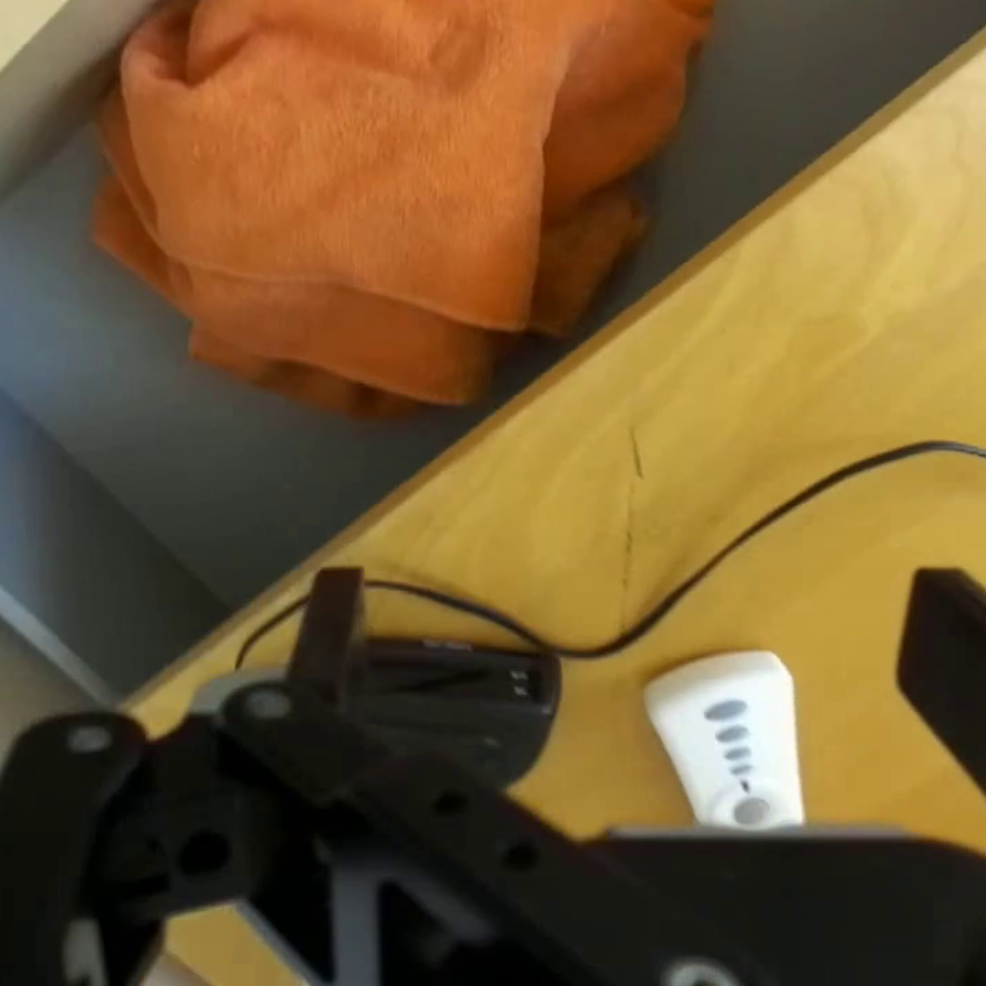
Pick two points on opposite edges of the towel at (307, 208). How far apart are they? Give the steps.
Actual size ≈ 32.0 cm
Edge pixels: (95, 208), (638, 208)
Size in the image = 638 − 95 = 543 px
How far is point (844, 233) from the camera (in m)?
0.375
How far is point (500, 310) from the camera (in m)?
0.541
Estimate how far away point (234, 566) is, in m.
0.689
